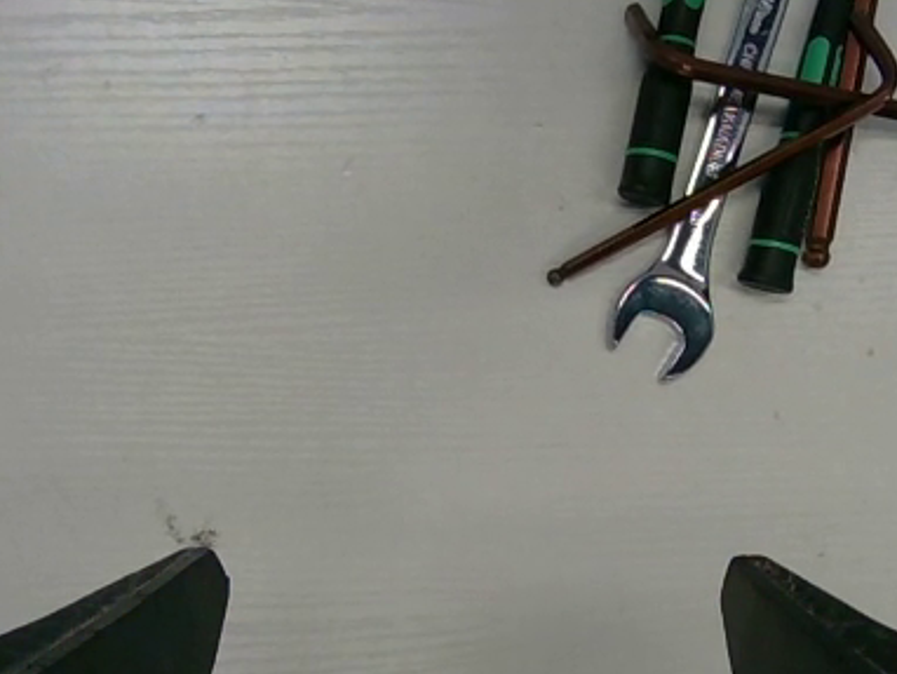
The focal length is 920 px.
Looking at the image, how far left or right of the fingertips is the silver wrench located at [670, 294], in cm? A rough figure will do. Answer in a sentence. The off-center distance of the silver wrench located at [670, 294] from the gripper centerline is 6 cm right.
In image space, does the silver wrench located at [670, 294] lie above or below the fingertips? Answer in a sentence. The silver wrench located at [670, 294] appears above the fingertips in the picture.
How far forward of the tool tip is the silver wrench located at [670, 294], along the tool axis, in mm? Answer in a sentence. To be level with the silver wrench located at [670, 294], the gripper must still advance 150 mm.
